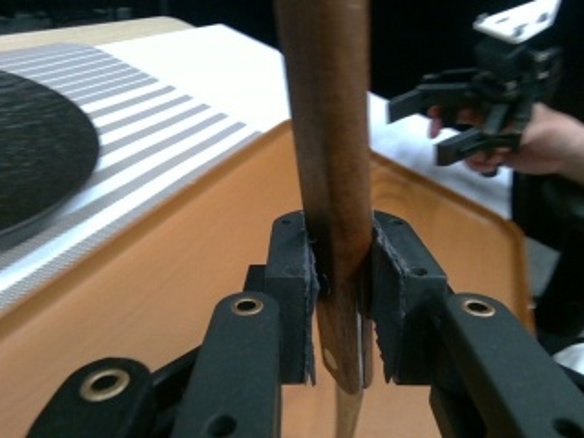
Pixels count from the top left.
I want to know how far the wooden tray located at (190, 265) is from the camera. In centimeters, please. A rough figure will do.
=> 25
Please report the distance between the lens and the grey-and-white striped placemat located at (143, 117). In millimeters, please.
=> 374
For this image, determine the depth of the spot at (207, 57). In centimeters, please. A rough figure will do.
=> 53
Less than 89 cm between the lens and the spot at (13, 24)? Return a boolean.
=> false
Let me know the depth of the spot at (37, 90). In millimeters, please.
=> 316
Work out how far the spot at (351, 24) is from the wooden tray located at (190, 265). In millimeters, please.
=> 211
